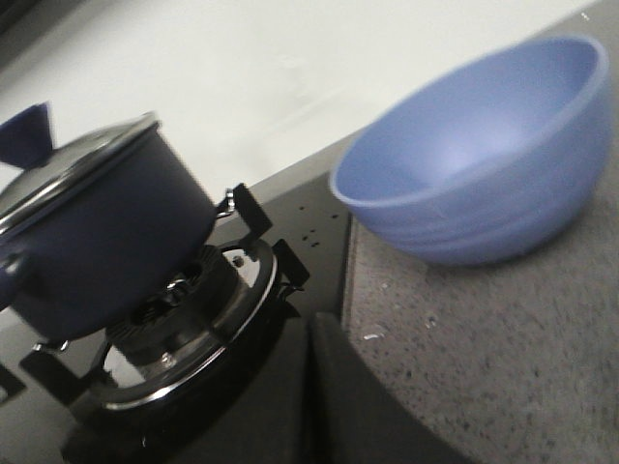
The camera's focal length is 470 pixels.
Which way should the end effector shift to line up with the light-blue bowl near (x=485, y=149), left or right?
To center on the light-blue bowl near (x=485, y=149), the arm must translate right.
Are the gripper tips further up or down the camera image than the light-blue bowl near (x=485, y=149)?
The gripper tips are further down in the camera image.
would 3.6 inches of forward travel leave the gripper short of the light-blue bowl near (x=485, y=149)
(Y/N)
Y.
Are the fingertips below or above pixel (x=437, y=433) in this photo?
The fingertips appear above pixel (x=437, y=433) in the photo.
